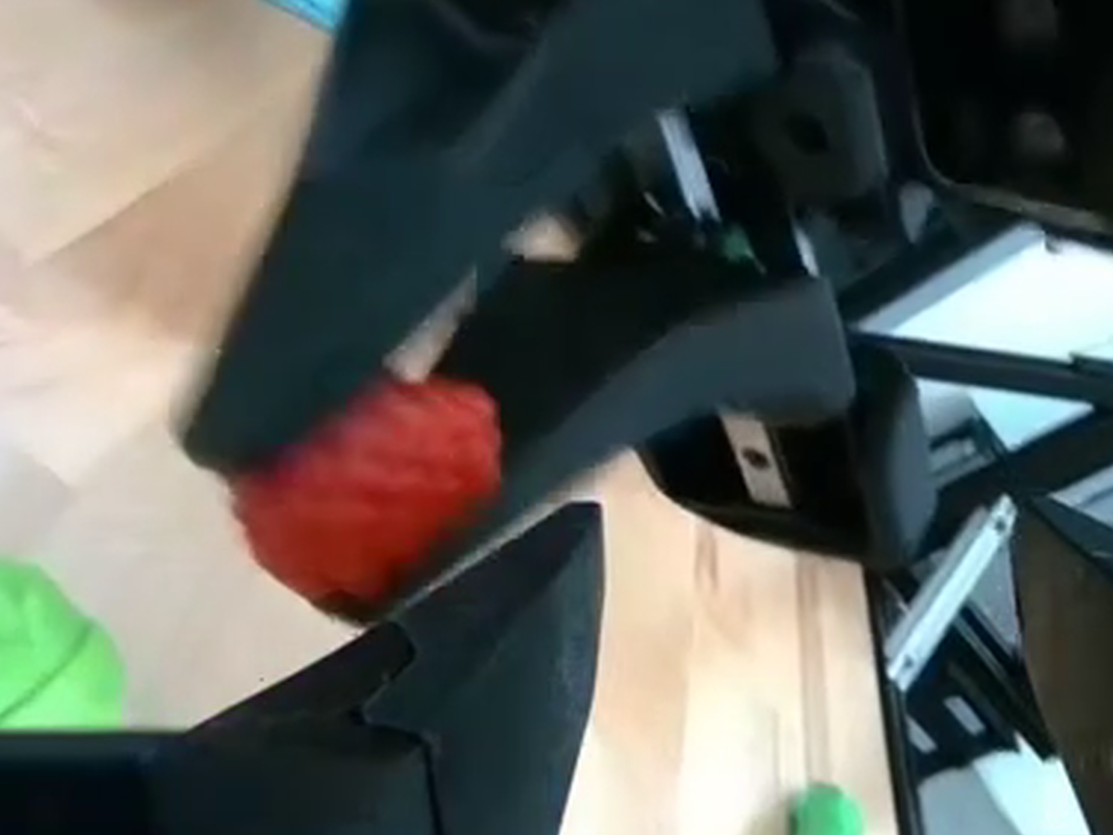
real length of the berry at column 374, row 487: 1.1 inches
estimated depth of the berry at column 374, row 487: 4.0 inches
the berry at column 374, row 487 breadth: 0.7 inches
